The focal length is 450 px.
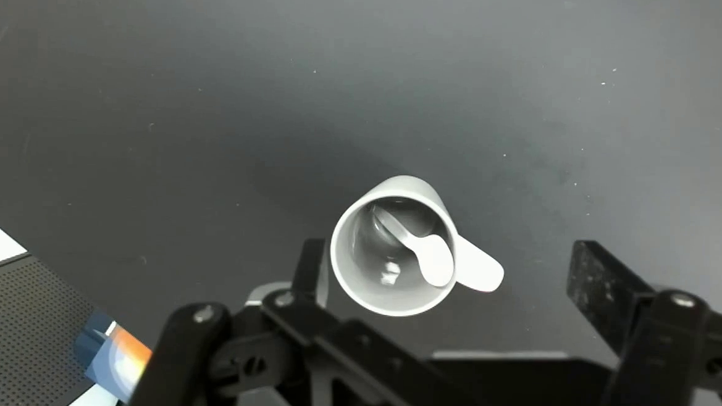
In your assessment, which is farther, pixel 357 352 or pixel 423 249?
pixel 423 249

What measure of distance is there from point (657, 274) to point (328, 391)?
0.402 meters

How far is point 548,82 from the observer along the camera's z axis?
379mm

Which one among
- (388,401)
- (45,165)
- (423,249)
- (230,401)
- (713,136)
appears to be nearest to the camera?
(388,401)

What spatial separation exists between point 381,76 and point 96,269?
35.3 centimetres

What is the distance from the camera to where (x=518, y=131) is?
39.0cm

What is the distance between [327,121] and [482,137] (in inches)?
5.49

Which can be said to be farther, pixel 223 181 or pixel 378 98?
pixel 223 181

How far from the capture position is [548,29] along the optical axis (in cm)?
37.1

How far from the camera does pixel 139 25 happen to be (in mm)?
421

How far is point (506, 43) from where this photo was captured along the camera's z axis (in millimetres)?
377

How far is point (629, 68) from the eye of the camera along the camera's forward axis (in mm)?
367

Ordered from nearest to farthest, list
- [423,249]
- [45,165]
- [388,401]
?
[388,401]
[423,249]
[45,165]

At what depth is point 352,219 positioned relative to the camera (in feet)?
1.074

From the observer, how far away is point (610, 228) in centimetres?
39.4

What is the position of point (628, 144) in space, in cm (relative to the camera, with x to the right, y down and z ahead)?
(22.5, -5.0, 37.9)

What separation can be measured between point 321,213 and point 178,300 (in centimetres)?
18.0

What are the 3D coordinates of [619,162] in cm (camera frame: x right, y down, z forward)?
(21.9, -3.4, 38.3)

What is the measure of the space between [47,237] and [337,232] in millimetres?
365

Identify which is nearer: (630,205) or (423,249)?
(423,249)

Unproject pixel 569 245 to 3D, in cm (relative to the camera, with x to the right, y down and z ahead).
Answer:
(18.6, 3.8, 40.2)

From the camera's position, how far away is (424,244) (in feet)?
1.045

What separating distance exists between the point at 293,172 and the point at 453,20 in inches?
7.63
